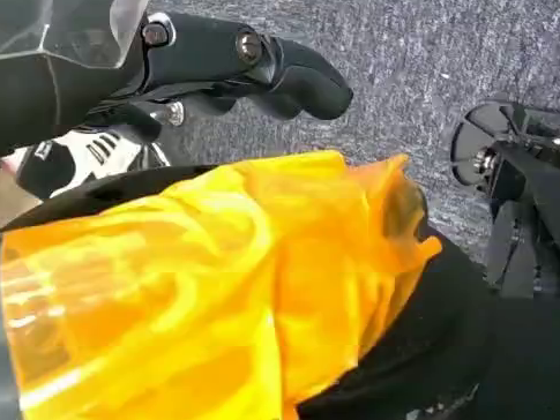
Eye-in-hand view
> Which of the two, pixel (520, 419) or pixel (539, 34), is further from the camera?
Pixel (539, 34).
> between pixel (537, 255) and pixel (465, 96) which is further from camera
Pixel (465, 96).
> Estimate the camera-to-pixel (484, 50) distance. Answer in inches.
25.8 inches.
